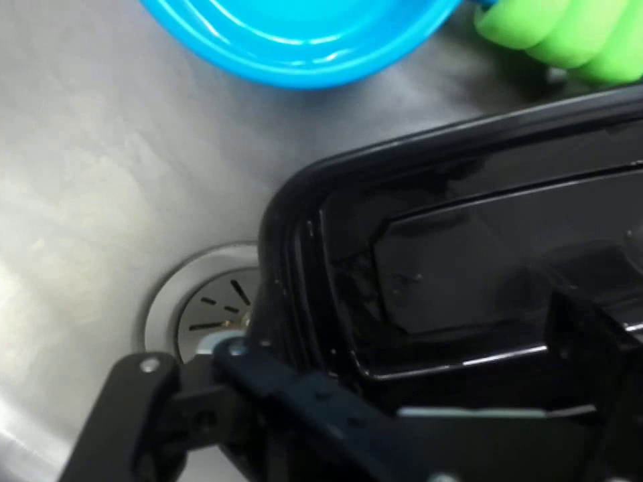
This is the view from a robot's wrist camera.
The distance between the camera and the surface at (552,399) comes out to 0.23 m.
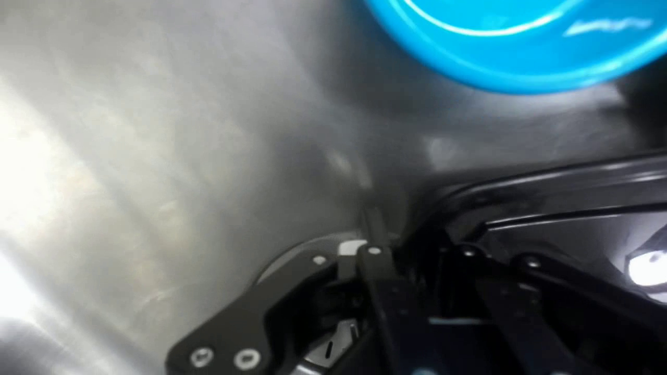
The distance between the camera and the surface at (589,303) comes out to 0.10 m.
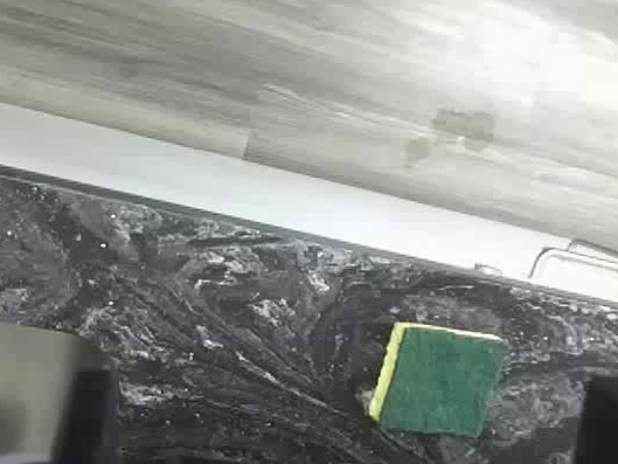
The distance between the camera and the surface at (605,44) comes out to 1.60 m.
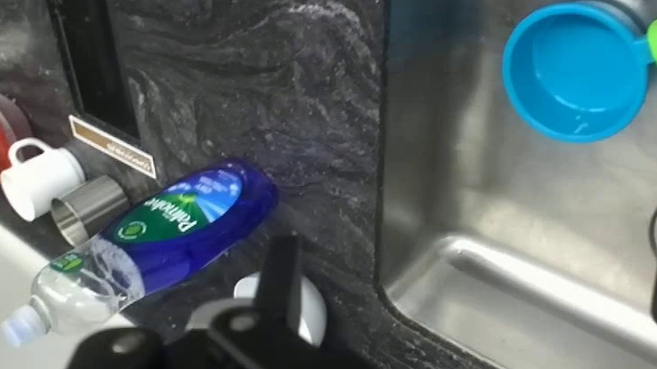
The distance between the camera and the surface at (249,144) comes out to 0.68 m.
